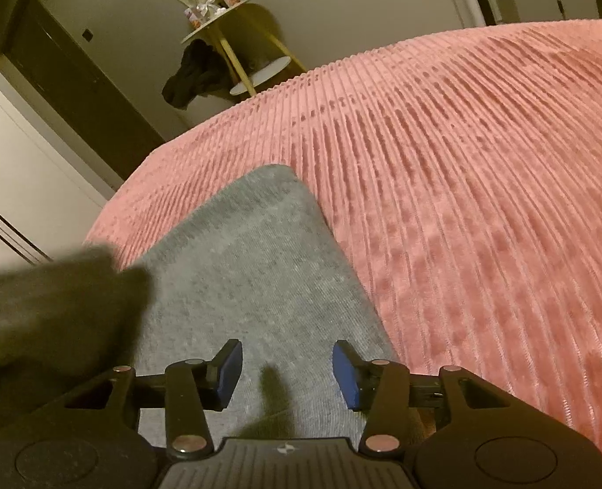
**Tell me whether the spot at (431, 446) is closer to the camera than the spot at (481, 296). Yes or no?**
Yes

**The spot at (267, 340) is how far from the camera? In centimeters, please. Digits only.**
19.1

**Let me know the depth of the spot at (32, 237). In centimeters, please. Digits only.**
103.1

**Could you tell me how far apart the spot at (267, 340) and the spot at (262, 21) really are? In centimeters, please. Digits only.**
186.7

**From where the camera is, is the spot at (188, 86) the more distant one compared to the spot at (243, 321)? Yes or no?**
Yes

